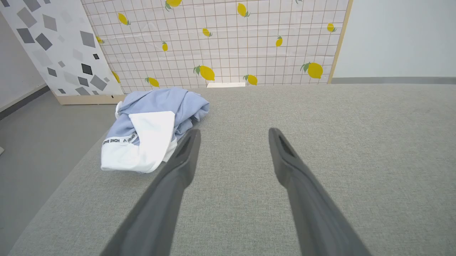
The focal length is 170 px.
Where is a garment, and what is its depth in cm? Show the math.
Pixel: (155, 113)
Edge pixels: (110, 170), (179, 88)
Size in pixels = √((179 - 110)² + (170 - 88)²) = 107 px
Real size ≈ 16.7 cm
Distance from the camera = focal length × real size / size in pixels = 170 × 16.7 / 107 = 26.5 cm
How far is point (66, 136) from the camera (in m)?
0.975
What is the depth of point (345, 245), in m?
0.048
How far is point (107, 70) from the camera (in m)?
1.025
